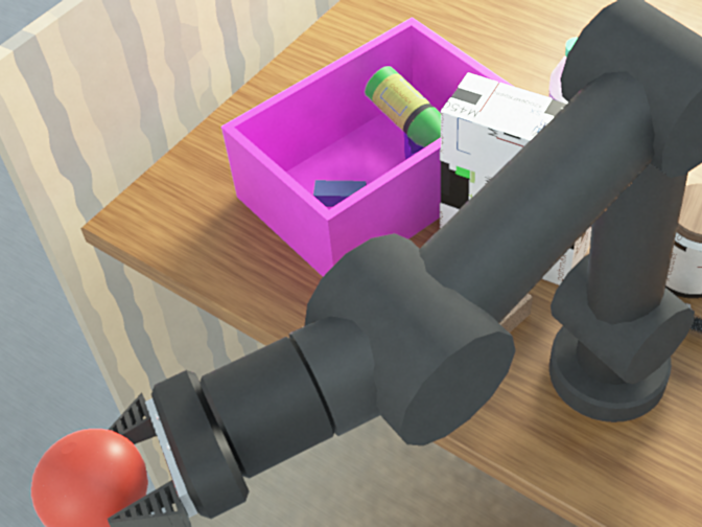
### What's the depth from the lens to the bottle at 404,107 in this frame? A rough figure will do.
Approx. 123 centimeters

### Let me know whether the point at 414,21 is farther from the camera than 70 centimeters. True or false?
True

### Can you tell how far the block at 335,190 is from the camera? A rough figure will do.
Approx. 125 centimeters

